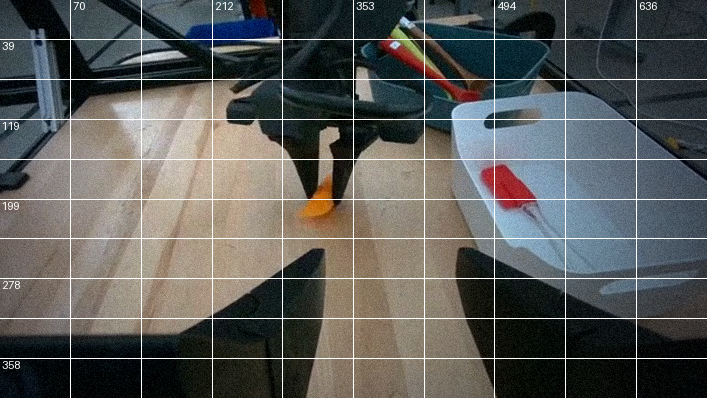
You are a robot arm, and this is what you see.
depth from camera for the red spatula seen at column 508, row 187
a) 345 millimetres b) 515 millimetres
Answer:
a
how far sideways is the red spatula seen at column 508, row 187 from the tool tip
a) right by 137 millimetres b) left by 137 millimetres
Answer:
a
